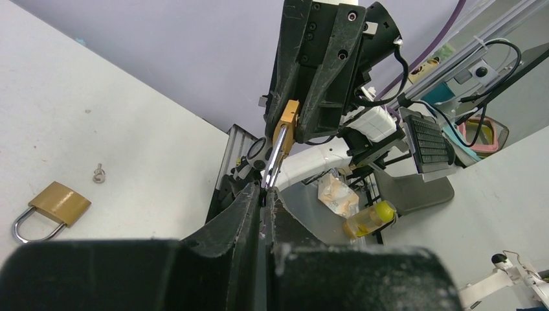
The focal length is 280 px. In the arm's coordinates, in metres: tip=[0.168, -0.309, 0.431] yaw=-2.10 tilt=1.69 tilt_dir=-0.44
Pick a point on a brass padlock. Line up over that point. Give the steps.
Brass padlock: at (57, 202)
Where the gripper would land: below the picture
Offset right in the picture ≈ -0.118 m
Offset up in the picture ≈ 0.174 m
Picture right, in the arm's axes = (cos(yaw), sin(yaw)) = (cos(-2.10), sin(-2.10)) = (-0.505, -0.863)
Picture up, in the arm's axes = (-sin(yaw), cos(yaw)) = (0.863, -0.505)
Move = offset right × picture right + offset up × picture up = -0.118 × (-0.505, -0.863) + 0.174 × (0.863, -0.505) = (0.210, 0.014) m
Target = tip + move = (0.168, -0.309) + (0.210, 0.014) = (0.378, -0.295) m
Length of the move = √(0.210² + 0.014²) = 0.210 m
Lined up before the move (within 0.02 m)? 0.210 ≥ 0.02, so no
